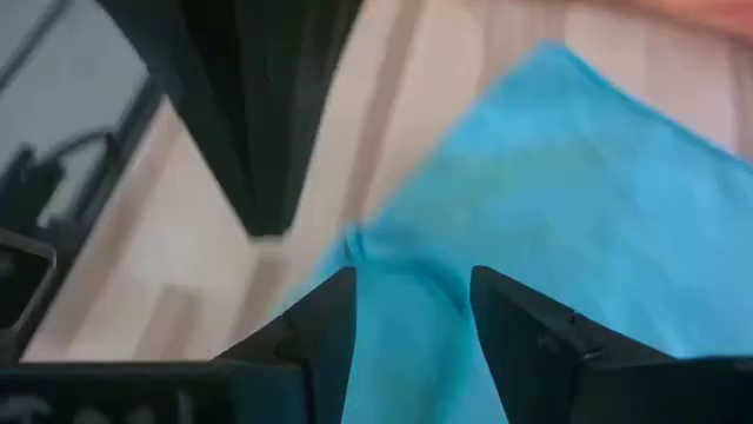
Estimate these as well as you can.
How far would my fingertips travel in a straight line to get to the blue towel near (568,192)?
Distance from the claw tips to the blue towel near (568,192) is estimated at 12.1 cm.
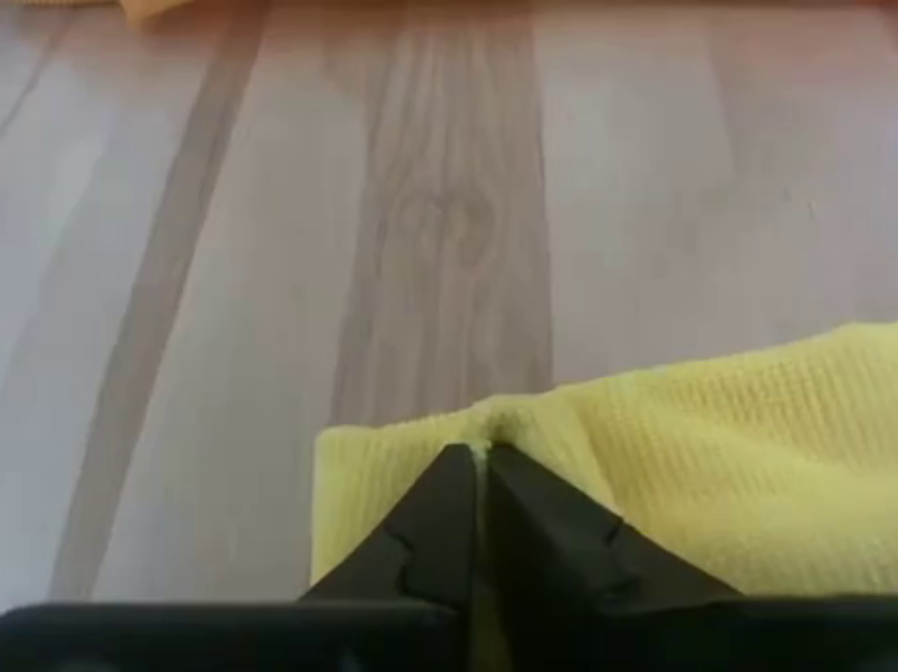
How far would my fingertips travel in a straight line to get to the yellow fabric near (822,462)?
Distance from the claw tips to the yellow fabric near (822,462) is estimated at 5.9 cm.
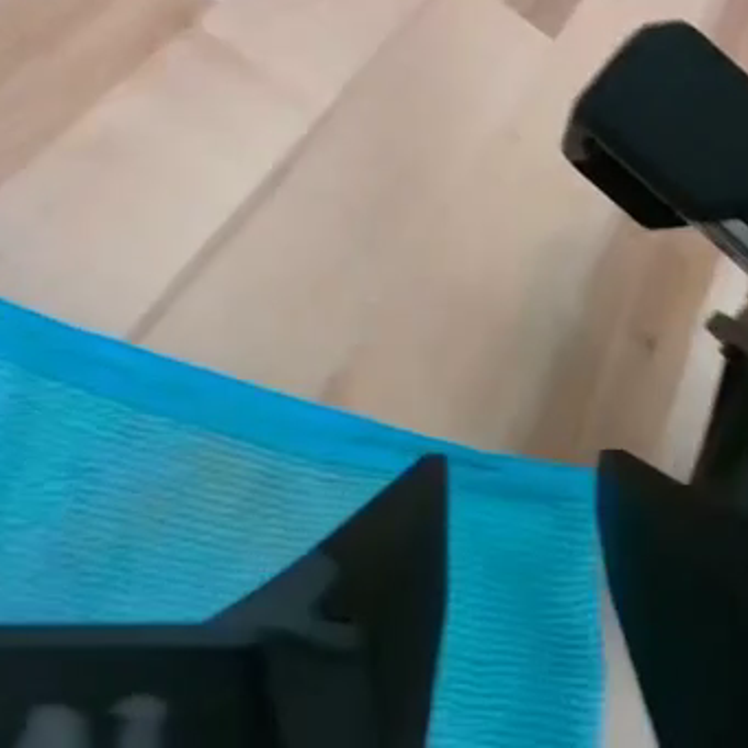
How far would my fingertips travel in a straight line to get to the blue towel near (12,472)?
Distance from the claw tips to the blue towel near (12,472) is estimated at 10.4 cm.
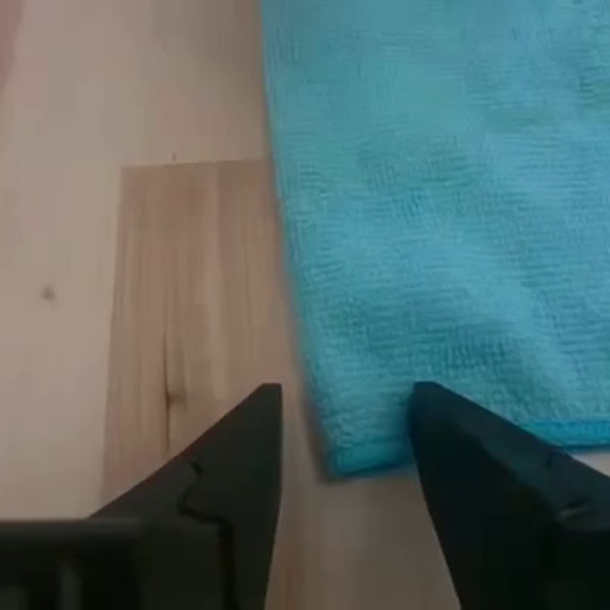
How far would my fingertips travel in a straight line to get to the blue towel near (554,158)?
Distance from the claw tips to the blue towel near (554,158) is estimated at 7.2 cm.
